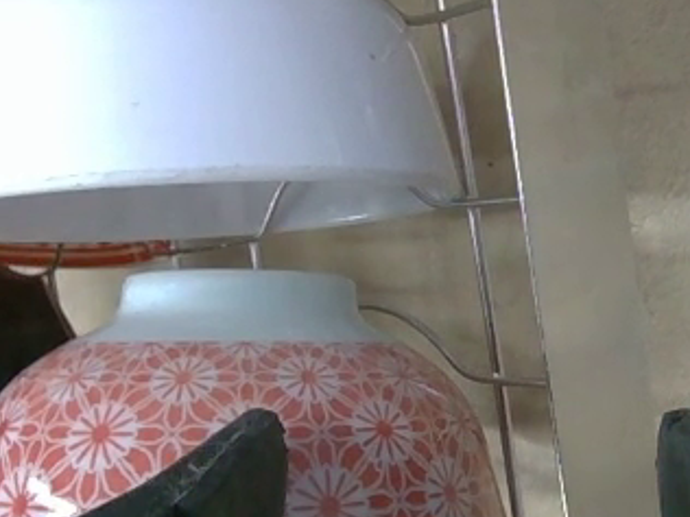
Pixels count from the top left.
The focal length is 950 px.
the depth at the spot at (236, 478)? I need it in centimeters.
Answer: 12.1cm
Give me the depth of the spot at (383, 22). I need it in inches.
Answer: 7.3in
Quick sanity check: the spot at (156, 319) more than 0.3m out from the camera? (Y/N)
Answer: N
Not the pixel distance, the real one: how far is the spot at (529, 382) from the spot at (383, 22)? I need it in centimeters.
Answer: 11.0cm
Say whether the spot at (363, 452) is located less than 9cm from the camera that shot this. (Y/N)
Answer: N
